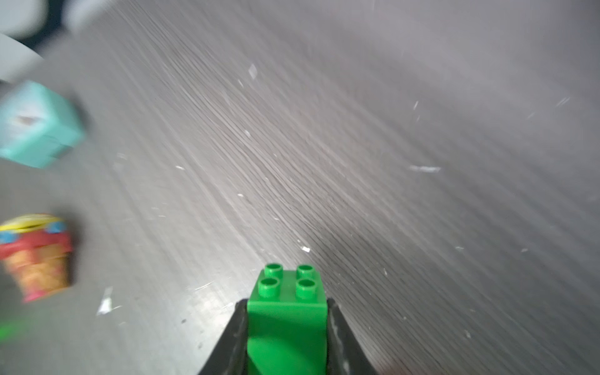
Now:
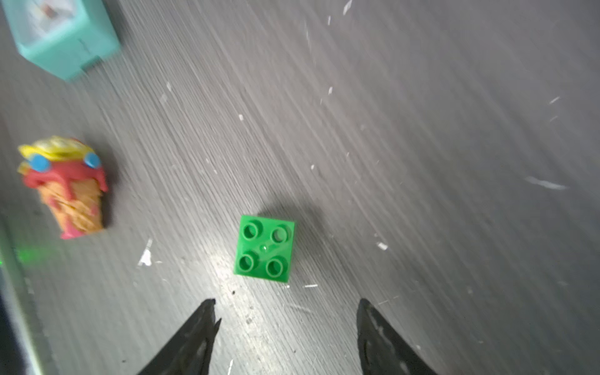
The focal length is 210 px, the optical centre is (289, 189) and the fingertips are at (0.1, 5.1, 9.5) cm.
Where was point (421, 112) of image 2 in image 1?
[318, 134]
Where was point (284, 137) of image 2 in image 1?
[215, 176]
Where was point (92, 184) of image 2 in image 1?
[57, 247]
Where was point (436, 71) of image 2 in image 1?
[323, 104]
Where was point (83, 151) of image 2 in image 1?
[51, 221]
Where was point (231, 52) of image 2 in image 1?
[170, 121]
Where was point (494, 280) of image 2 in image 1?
[402, 258]
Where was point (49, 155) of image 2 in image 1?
[18, 229]
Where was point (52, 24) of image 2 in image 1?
[29, 129]
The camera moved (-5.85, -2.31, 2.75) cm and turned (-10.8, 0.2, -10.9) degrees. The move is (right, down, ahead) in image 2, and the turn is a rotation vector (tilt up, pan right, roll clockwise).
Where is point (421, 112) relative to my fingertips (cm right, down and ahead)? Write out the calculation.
Match in image 1: (318, 134)
Lens distortion: small
Corrected for the turn = (318, 134) rotated by (10.8, -0.2, 10.9) degrees = (334, 96)
Parallax in x = 334 − 421 = -87 px
Pixels from centre = 334 − 289 = 45 px
Depth = (focal length × move right − pixels from centre × move ahead) ÷ parallax = (210 × (-5.85) − 45 × 2.75) ÷ (-87) = (-1228.5 − 123.75) ÷ (-87) = -1352.25 ÷ (-87) = 15.5 cm
Right of the camera ≈ 9.8 cm
Down from the camera ≈ -5.3 cm
Offset = (right, down, depth) − fingertips = (9.8, -5.3, 15.5) − (0.1, 5.1, 9.5) = (9.7, -10.4, 6.0) cm
Would the fingertips close on that exact spot? no
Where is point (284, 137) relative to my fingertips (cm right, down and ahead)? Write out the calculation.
Match in image 1: (215, 176)
Lens distortion: small
Corrected for the turn = (215, 176) rotated by (10.8, -0.2, 10.9) degrees = (219, 121)
Parallax in x = 219 − 284 = -65 px
Pixels from centre = 219 − 289 = -70 px
Depth = (focal length × move right − pixels from centre × move ahead) ÷ parallax = (210 × (-5.85) − (-70) × 2.75) ÷ (-65) = (-1228.5 − (-192.5)) ÷ (-65) = -1036 ÷ (-65) = 15.9 cm
Right of the camera ≈ -0.3 cm
Down from the camera ≈ -3.7 cm
Offset = (right, down, depth) − fingertips = (-0.3, -3.7, 15.9) − (0.1, 5.1, 9.5) = (-0.4, -8.8, 6.4) cm
Would the fingertips close on that exact spot? no
